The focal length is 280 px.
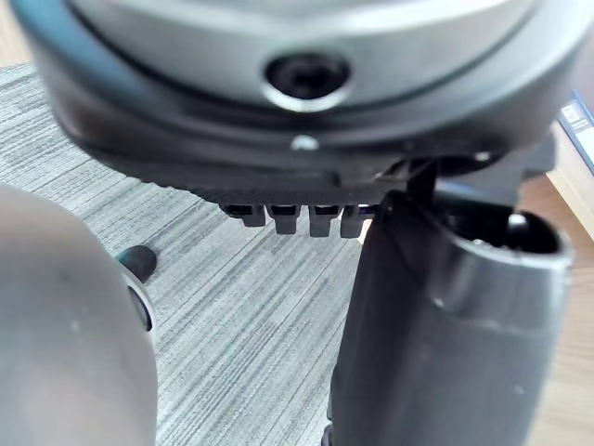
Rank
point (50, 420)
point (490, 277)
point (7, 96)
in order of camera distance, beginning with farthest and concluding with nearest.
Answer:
point (7, 96) > point (50, 420) > point (490, 277)

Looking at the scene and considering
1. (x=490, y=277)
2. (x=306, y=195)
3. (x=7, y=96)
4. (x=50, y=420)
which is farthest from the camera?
(x=7, y=96)

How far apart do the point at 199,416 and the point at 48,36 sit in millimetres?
604

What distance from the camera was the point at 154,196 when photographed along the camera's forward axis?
0.56 m

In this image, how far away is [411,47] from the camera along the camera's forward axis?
0.04 meters

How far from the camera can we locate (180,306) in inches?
21.06

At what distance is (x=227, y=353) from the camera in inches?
21.60

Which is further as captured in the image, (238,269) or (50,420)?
(238,269)

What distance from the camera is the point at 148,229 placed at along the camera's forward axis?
1.772 feet

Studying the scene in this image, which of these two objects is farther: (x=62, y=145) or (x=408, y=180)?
(x=62, y=145)

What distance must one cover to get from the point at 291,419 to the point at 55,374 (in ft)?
1.74

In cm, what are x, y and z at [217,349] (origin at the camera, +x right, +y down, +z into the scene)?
(-17.9, 21.6, 54.3)

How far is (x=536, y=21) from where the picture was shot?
0.04 m

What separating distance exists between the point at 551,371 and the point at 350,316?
0.45 m

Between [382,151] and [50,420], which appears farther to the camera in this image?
[50,420]

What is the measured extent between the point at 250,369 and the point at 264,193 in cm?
56.8

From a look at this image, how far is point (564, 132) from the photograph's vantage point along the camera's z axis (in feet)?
1.13

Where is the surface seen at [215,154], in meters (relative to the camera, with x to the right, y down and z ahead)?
(-0.017, -0.015, 0.049)

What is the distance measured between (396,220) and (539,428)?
0.45 m

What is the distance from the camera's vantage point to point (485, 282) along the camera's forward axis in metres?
0.04

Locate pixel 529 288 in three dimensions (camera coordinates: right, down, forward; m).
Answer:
(0.035, 0.008, 0.044)

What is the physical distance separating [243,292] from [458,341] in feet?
1.89

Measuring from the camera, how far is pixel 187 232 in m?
0.57
